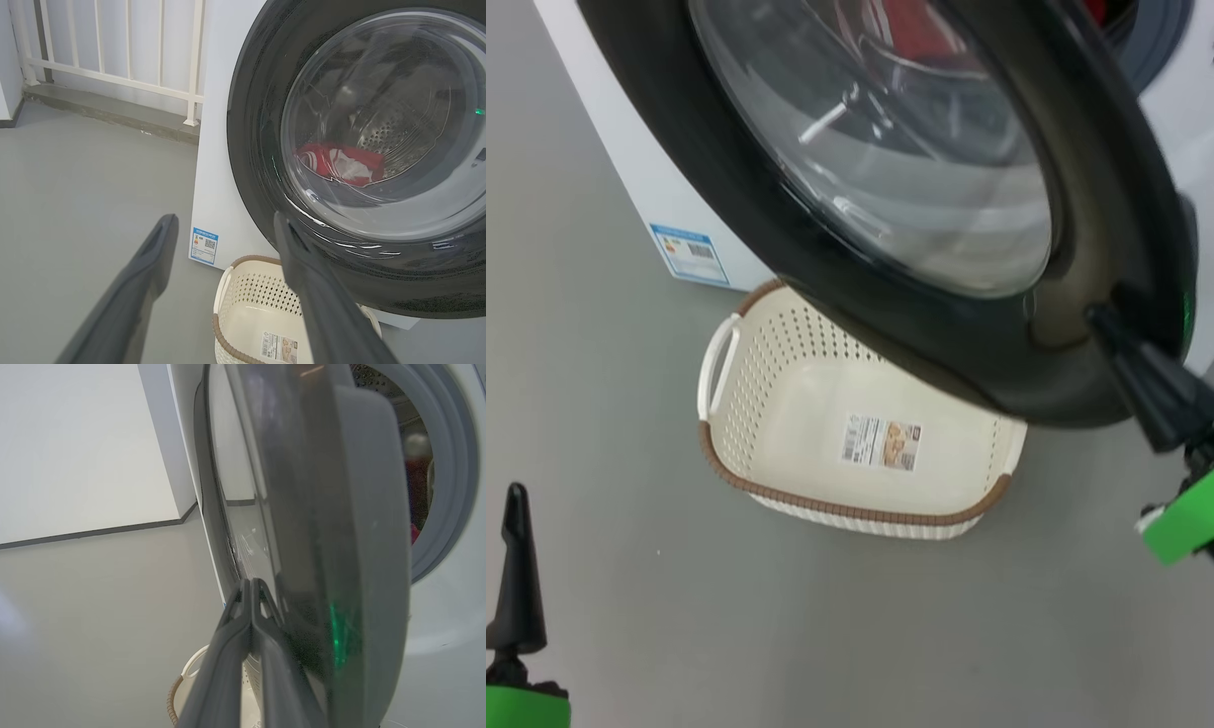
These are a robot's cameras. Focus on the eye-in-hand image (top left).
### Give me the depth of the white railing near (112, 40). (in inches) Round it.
Depth: 42 in.

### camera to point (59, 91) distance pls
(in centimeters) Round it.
Somewhere near 123 cm.

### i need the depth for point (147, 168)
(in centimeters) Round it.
That's 96 cm.

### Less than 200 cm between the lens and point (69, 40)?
yes

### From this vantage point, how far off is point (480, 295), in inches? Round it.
The depth is 16 in.

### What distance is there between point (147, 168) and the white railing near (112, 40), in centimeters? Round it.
It's about 64 cm.

